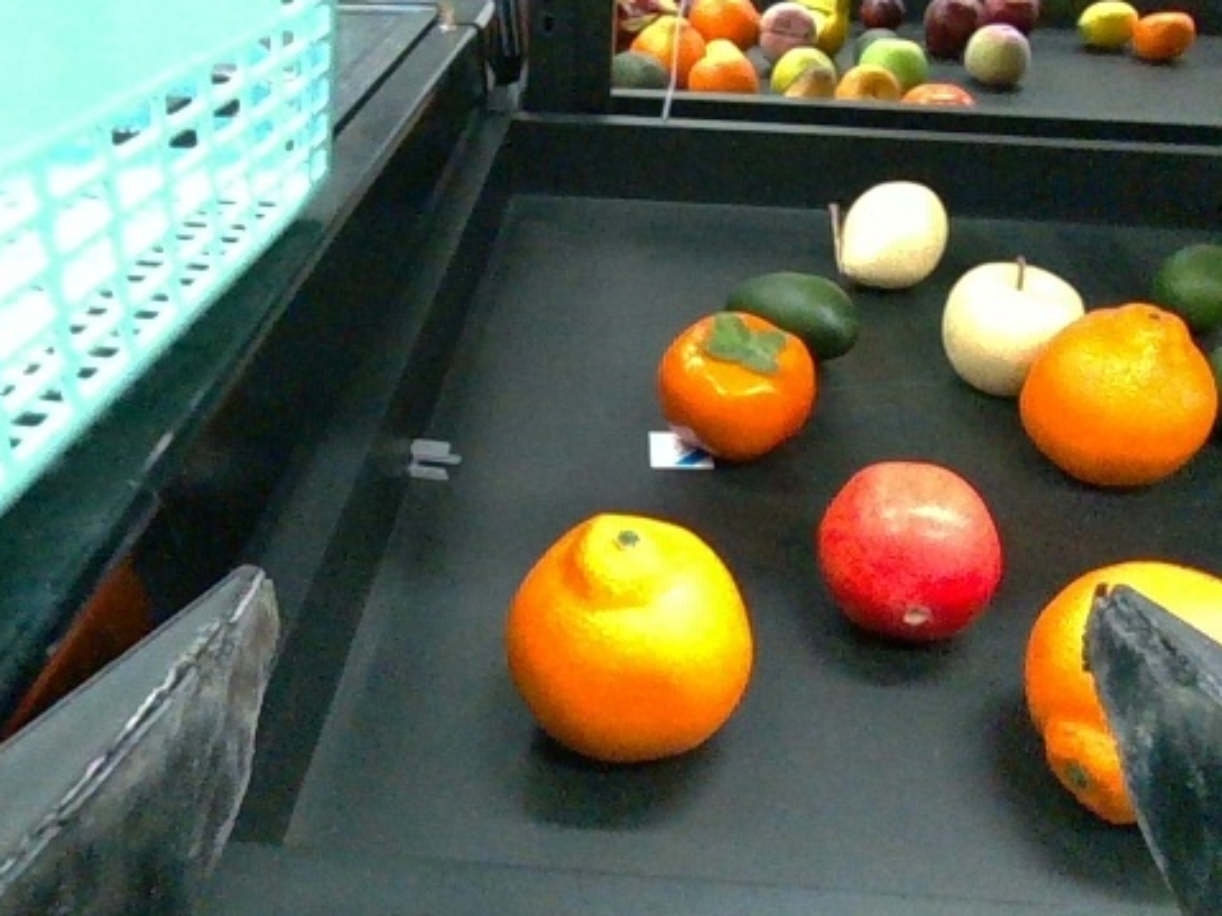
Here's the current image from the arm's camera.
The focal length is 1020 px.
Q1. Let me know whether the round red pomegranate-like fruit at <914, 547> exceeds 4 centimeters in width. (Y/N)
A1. Y

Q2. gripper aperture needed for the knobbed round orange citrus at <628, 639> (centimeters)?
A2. about 10.0 centimeters

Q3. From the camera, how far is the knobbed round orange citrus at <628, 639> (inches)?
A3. about 15.4 inches

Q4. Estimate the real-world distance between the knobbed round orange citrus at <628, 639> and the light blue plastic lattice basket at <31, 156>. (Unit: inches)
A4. about 10.2 inches

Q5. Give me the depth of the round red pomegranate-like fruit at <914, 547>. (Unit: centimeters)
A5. about 45.8 centimeters

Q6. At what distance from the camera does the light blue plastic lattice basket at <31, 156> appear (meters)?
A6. about 0.245 meters

